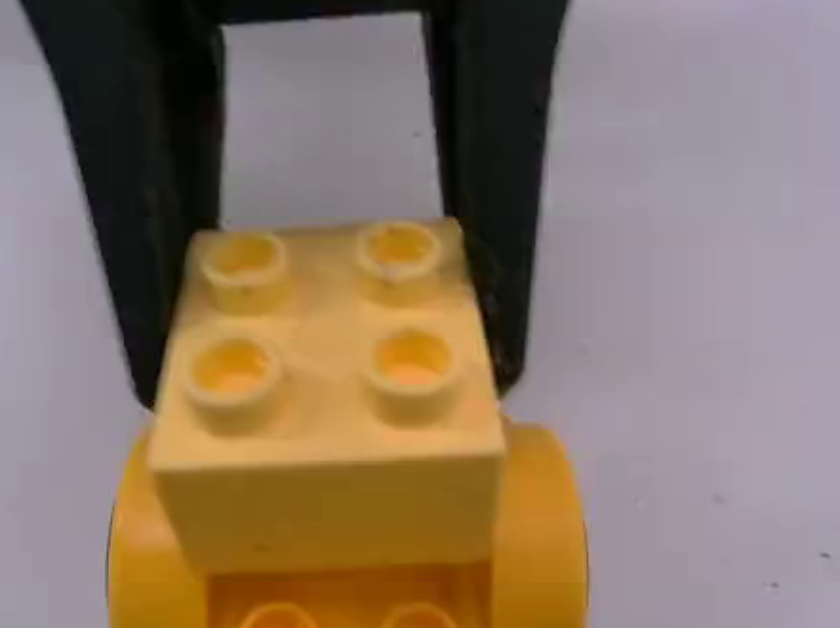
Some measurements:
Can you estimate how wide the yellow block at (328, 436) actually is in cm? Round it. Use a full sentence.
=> To grasp the yellow block at (328, 436), the gripper must open about 3 cm.
